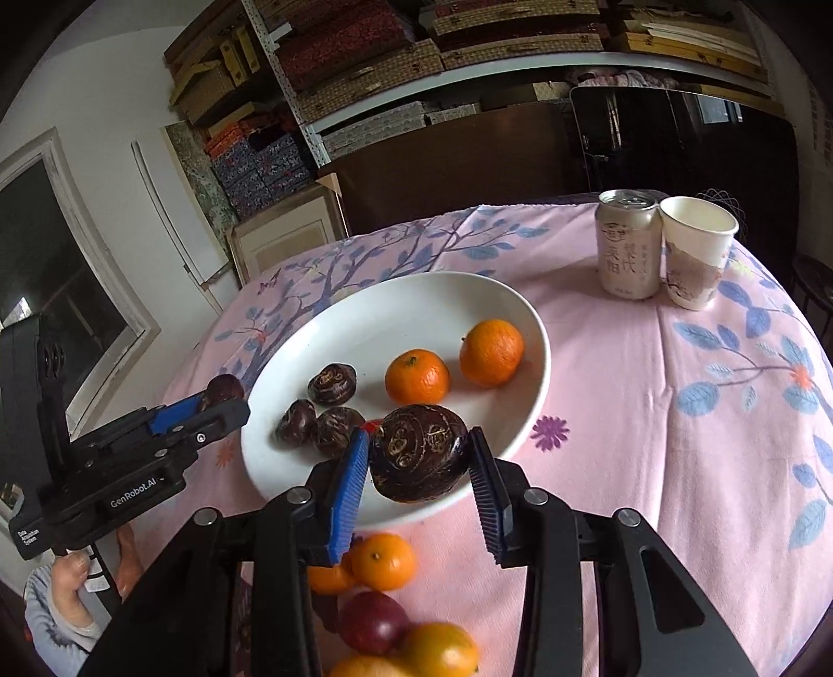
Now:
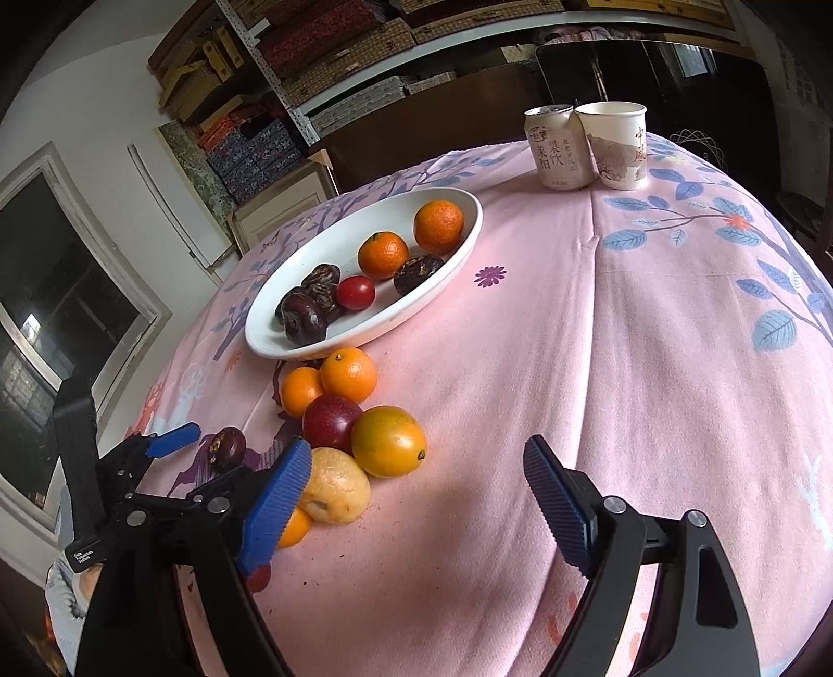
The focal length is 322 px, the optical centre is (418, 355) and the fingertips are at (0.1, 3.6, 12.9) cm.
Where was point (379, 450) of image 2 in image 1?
[430, 666]
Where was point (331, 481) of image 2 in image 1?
out of view
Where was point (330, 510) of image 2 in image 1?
out of view
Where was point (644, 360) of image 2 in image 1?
[697, 569]
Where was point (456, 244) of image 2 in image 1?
[511, 380]
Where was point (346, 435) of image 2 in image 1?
[392, 646]
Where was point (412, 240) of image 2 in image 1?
[454, 362]
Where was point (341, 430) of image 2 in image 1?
[383, 635]
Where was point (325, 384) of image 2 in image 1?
[357, 573]
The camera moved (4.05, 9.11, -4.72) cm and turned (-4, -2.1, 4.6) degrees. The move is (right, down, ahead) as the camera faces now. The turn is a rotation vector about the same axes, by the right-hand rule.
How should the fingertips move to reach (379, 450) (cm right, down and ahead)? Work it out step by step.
Same point in image 1: (430, 666)
Lens distortion: too large to triangulate
Depth by eye ≈ 14.6 cm
Right of the camera ≈ -1.8 cm
Down from the camera ≈ 4.5 cm
Offset = (right, down, depth) - fingertips = (-1.8, 4.5, 14.6) - (0.1, 3.6, 12.9) = (-1.9, 0.9, 1.7) cm
Between the fingers? maybe
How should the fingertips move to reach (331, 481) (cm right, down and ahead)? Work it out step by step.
Same point in image 1: out of view, so can't triangulate
Depth by eye ≈ 13.9 cm
Right of the camera ≈ -4.1 cm
Down from the camera ≈ 5.9 cm
Offset = (right, down, depth) - fingertips = (-4.1, 5.9, 13.9) - (0.1, 3.6, 12.9) = (-4.2, 2.3, 1.0) cm
Between the fingers? no
